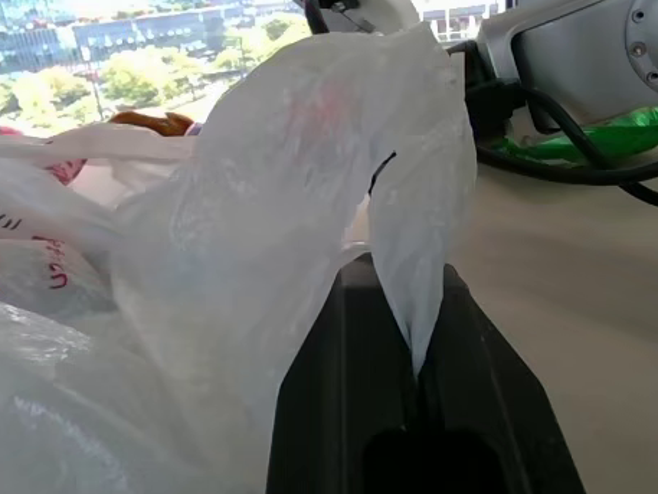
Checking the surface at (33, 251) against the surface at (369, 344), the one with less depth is the surface at (369, 344).
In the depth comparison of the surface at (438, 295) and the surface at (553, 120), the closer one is the surface at (438, 295).
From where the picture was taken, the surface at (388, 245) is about 7.5 cm away.
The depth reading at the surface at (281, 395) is 6.5 cm.
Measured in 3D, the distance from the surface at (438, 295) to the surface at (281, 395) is 2.2 cm.
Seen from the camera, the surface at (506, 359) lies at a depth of 6.6 cm.
